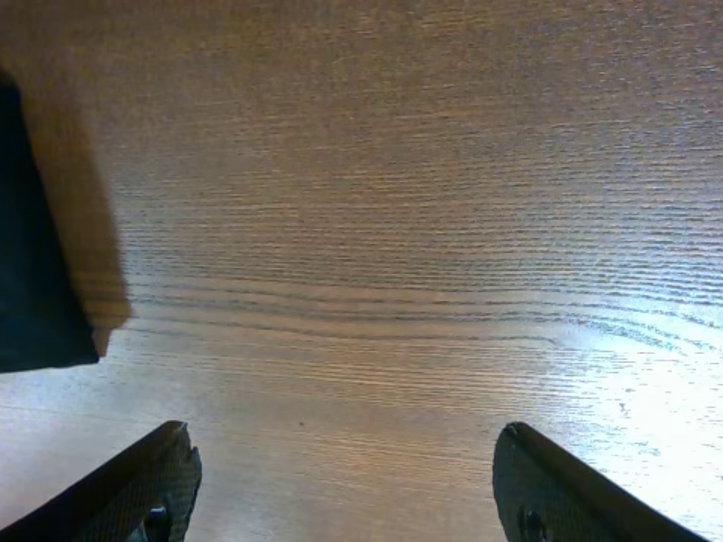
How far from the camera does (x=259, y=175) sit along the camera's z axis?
219 mm

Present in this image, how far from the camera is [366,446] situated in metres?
0.274

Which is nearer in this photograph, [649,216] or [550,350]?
[649,216]

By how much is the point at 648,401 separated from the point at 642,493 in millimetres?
57

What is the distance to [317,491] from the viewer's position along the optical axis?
29.7 centimetres

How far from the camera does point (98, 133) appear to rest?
0.741 feet

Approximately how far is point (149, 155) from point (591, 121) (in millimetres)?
190

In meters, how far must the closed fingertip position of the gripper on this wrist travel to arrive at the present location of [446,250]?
0.136

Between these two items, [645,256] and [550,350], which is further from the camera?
[550,350]

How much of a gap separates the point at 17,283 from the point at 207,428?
5.21 inches

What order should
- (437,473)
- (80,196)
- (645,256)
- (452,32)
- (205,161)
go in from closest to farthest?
(452,32) → (645,256) → (205,161) → (80,196) → (437,473)

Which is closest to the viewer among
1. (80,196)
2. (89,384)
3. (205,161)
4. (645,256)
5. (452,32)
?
(452,32)

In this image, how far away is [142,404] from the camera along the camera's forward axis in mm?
297

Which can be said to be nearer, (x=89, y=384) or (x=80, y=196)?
(x=80, y=196)

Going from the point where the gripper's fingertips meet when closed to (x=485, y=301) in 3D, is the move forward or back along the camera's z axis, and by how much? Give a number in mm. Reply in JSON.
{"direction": "forward", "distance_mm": 128}

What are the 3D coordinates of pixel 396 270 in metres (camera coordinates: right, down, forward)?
(0.016, 0.000, 0.225)

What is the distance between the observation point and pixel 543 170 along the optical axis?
0.641ft

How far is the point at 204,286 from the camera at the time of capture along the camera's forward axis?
25.1 cm

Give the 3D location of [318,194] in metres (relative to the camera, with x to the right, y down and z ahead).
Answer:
(-0.019, -0.034, 0.218)

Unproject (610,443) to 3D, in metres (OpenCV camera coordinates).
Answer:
(0.121, 0.084, 0.241)

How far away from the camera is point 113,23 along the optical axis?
0.204m

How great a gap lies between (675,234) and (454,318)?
3.74 inches

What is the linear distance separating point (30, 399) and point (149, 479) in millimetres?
312

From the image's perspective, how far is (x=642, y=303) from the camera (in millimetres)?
209

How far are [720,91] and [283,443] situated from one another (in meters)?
0.262

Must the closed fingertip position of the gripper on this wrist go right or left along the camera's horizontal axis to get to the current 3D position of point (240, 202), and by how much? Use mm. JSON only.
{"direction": "left", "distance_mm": 53}

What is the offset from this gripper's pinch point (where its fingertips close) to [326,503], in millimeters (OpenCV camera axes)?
(-18, 109, 205)
